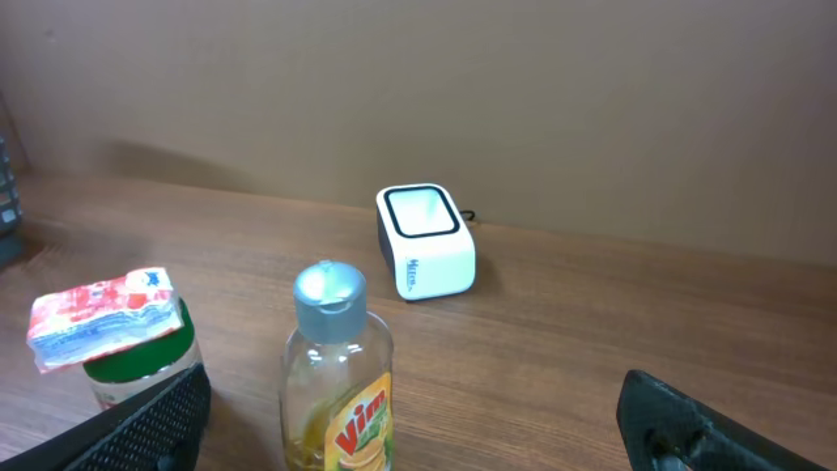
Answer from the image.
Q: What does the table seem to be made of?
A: Wood, or a wood-look surface
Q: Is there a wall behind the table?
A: Yes, there is a plain wall behind the table.
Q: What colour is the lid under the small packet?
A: The lid is green.
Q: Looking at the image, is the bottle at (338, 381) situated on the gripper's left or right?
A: Easy: left.
